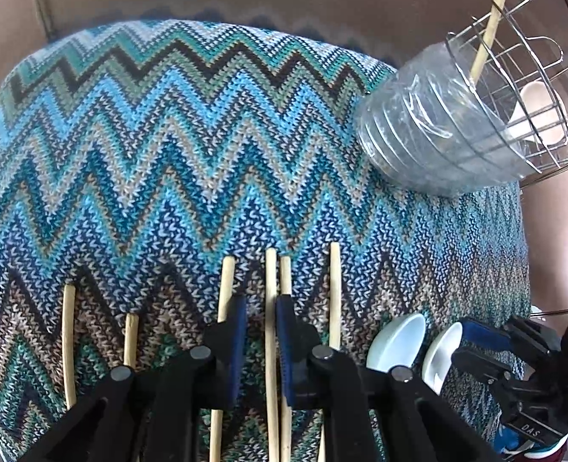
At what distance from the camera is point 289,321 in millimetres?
98

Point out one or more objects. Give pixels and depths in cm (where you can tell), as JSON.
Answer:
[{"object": "pale bamboo chopsticks", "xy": [271, 330]}, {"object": "zigzag-knit desk", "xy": [180, 138], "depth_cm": 12.5}]

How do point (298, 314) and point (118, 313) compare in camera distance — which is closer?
point (118, 313)

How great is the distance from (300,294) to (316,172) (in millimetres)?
70

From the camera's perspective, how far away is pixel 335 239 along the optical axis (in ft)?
0.480

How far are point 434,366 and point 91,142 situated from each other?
26.0 centimetres

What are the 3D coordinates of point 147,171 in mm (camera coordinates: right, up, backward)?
(-67, 30, -116)

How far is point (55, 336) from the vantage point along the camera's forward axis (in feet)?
0.266

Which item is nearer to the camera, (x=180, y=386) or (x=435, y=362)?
(x=180, y=386)

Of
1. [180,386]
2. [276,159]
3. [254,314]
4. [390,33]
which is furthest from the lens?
[390,33]

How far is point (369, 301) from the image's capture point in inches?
5.78

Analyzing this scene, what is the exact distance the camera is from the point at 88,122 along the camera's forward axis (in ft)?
0.349

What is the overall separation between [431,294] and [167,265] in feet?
0.578

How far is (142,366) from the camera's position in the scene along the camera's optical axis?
9.7cm

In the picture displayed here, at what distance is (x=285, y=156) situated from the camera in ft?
0.477

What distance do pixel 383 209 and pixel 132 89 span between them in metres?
0.177

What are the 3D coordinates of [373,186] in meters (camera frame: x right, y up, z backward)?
(0.060, 0.030, -0.167)

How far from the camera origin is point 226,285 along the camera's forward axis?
0.118 meters
